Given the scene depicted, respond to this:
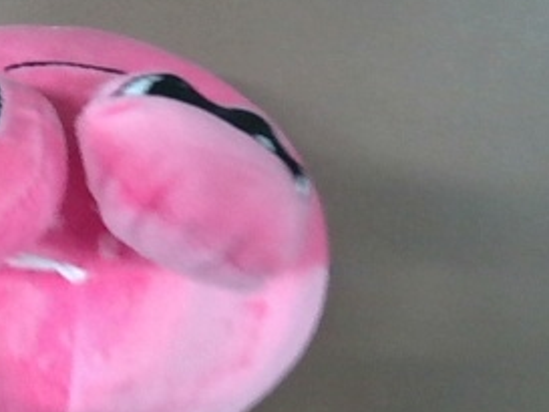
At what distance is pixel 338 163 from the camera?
0.338 metres

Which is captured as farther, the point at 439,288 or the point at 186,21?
the point at 439,288

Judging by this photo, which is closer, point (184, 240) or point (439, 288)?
point (184, 240)

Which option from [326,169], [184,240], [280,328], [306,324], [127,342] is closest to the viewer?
[184,240]

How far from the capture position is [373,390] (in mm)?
362

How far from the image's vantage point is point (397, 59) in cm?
33.3

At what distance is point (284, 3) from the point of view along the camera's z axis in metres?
0.319

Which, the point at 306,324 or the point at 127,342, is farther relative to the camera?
the point at 306,324

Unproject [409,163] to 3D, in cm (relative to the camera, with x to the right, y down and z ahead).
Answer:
(5.5, -1.8, 34.4)

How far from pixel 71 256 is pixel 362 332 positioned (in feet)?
0.651

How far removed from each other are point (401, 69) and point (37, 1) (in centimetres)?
15.1

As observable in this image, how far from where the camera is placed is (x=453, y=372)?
0.368m

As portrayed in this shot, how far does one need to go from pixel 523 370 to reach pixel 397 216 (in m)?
0.096

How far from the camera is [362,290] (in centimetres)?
35.1

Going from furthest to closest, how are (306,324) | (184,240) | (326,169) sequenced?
(326,169)
(306,324)
(184,240)

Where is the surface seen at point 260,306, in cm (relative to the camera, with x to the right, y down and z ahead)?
(-0.5, 2.9, 22.5)

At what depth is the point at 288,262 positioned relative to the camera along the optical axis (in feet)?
0.539

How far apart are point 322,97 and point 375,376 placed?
128mm

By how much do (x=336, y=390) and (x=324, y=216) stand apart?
0.266 ft

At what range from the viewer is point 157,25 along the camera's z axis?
12.24 inches

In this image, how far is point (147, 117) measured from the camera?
15.6 cm

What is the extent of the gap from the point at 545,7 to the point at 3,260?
0.270 m

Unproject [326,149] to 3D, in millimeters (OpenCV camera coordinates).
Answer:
(21, -24, 335)
